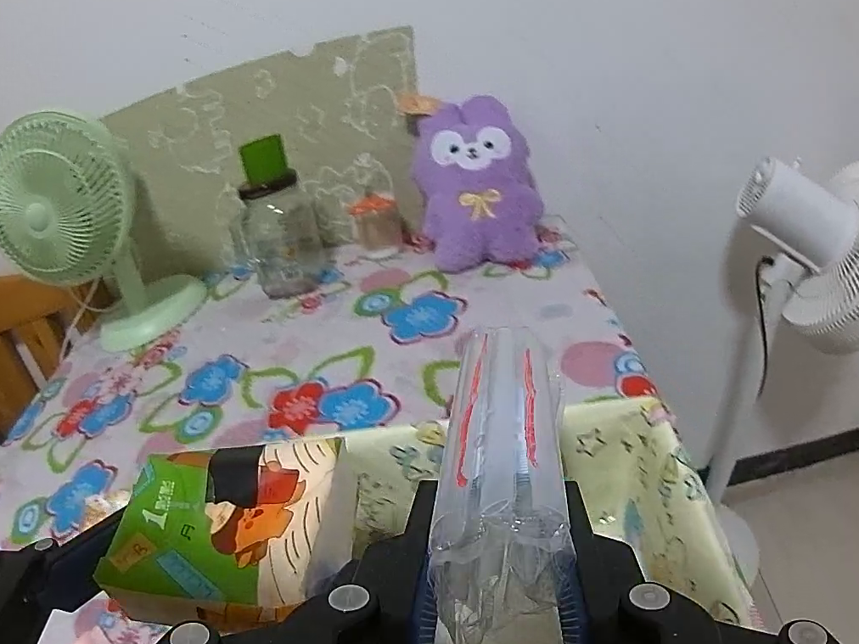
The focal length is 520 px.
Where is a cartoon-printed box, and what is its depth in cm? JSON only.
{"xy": [228, 536], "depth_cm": 12.0}
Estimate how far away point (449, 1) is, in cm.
53.1
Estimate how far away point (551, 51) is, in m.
0.580
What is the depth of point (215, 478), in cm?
13.4
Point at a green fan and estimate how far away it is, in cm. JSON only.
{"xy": [68, 192], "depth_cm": 38.8}
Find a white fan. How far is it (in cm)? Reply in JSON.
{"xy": [856, 238], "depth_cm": 53.8}
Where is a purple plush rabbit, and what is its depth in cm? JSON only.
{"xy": [483, 207], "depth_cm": 55.4}
